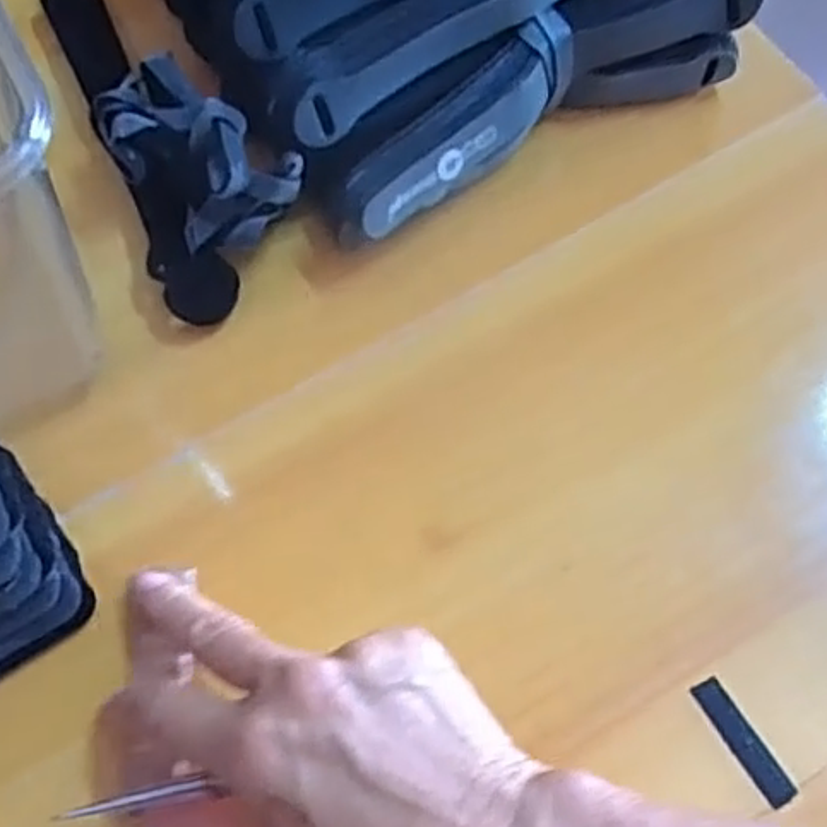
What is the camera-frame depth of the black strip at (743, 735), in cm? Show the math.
Edge pixels: (700, 682), (788, 803)
True size across the view: about 5.1 cm
Size in the image = sqrt((788 - 700)^2 + (803 - 682)^2) = 150 px
Focal length: about 1000 px
Depth = focal length * true size / size in the image = 1000 * 5.1 / 150 = 34.0 cm
